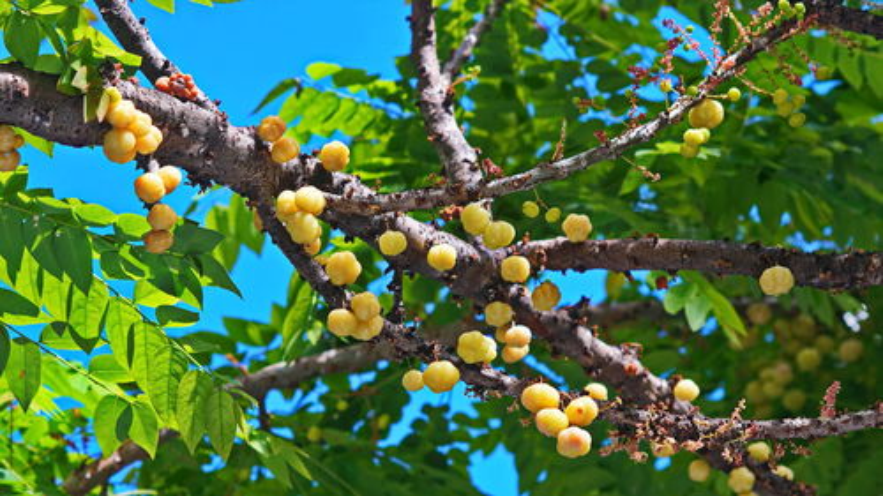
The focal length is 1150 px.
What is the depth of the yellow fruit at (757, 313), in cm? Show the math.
Edges: (745, 313), (772, 313)
Actual size ≈ 12.7 cm
Size in pixels = 772 - 745 = 27 px
Depth = focal length × actual size / size in pixels = 1150 × 12.7 / 27 = 540.9 cm
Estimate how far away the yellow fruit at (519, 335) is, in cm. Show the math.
Edges: (502, 338), (532, 337)
Actual size ≈ 6.9 cm
Size in pixels = √((532 - 502)² + (338 - 337)²) = 30 px
Depth = focal length × actual size / size in pixels = 1150 × 6.9 / 30 = 264.5 cm
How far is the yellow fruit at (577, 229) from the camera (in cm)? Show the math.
Edges: (561, 227), (593, 227)
Actual size ≈ 7.7 cm
Size in pixels = 593 - 561 = 32 px
Depth = focal length × actual size / size in pixels = 1150 × 7.7 / 32 = 276.7 cm
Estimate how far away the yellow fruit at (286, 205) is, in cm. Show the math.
Edges: (285, 190), (285, 219)
Actual size ≈ 6.2 cm
Size in pixels = 219 - 190 = 29 px
Depth = focal length × actual size / size in pixels = 1150 × 6.2 / 29 = 245.9 cm
